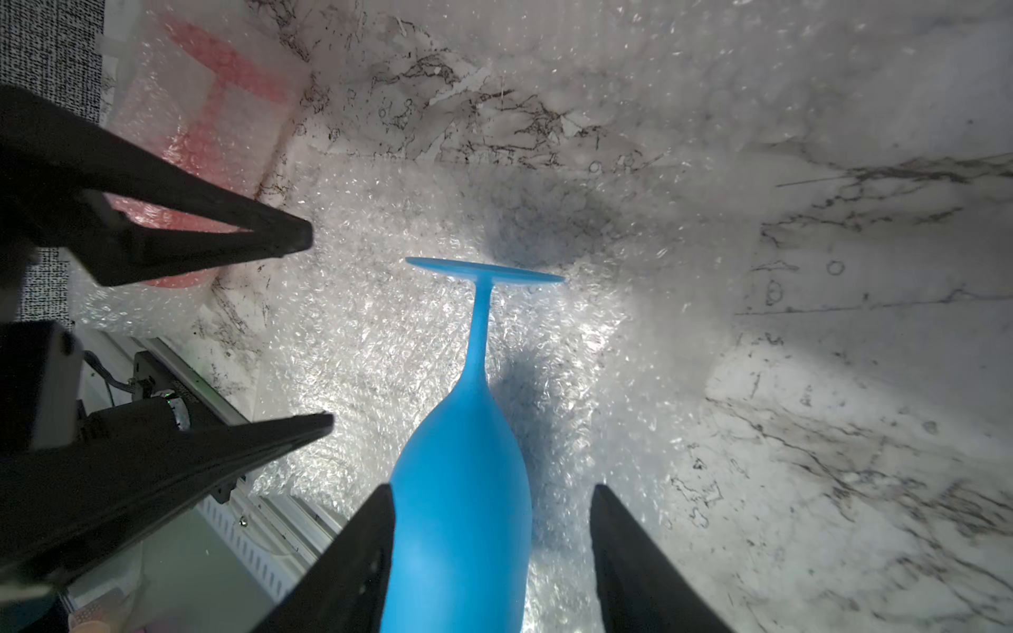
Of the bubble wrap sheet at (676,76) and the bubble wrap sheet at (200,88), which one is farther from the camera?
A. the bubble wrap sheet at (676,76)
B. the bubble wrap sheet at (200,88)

B. the bubble wrap sheet at (200,88)

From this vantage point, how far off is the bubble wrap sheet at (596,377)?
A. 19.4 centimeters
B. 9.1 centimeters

A. 19.4 centimeters

